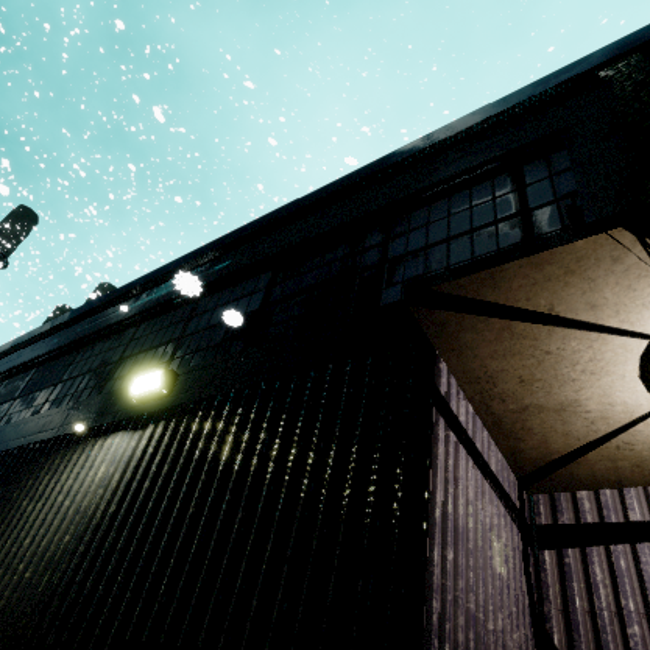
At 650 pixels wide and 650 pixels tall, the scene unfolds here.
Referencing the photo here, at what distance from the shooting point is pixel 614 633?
3409mm

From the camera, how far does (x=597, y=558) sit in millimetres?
3773

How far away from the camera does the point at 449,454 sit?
118 inches

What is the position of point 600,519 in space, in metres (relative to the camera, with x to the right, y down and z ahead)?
(2.15, 1.53, 3.95)

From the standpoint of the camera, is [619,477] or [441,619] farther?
[619,477]

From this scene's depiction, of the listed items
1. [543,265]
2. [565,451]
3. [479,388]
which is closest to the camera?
[543,265]

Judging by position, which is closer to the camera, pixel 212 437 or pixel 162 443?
pixel 212 437

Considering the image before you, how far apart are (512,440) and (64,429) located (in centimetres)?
478

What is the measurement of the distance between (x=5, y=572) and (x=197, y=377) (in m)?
2.43

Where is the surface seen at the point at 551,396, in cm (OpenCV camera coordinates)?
(150, 49, 341)

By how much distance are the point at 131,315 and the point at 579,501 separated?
18.9ft

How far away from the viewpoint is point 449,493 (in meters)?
2.83

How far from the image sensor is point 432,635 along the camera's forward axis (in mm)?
2195

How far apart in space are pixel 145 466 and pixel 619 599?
3738 millimetres

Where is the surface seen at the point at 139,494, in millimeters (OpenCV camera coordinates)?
(-1522, 1390, 3916)

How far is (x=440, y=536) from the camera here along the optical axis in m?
2.55

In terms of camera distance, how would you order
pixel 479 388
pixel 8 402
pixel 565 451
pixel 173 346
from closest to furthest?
pixel 479 388, pixel 565 451, pixel 173 346, pixel 8 402

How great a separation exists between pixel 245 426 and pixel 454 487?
1640mm

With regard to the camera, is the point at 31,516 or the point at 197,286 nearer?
the point at 197,286

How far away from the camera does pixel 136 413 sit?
4.88m

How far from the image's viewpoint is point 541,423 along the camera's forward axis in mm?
3632

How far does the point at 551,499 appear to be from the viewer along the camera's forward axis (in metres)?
4.25

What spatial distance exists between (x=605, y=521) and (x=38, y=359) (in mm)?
8274
